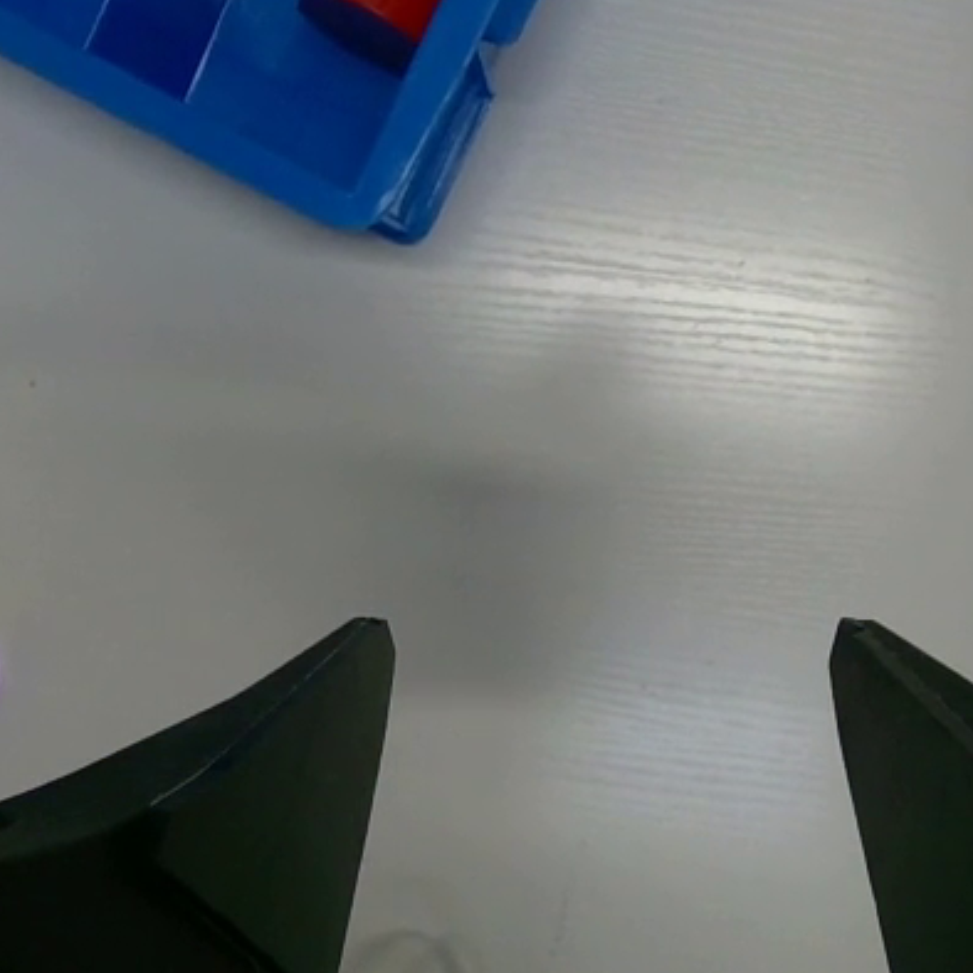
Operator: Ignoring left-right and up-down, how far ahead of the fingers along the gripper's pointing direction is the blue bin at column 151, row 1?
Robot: 19.0 centimeters.
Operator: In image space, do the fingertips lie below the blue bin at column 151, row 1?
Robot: Yes.
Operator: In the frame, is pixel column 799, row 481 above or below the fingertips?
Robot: Above.
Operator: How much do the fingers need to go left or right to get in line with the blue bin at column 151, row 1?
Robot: 12.4 centimeters left.
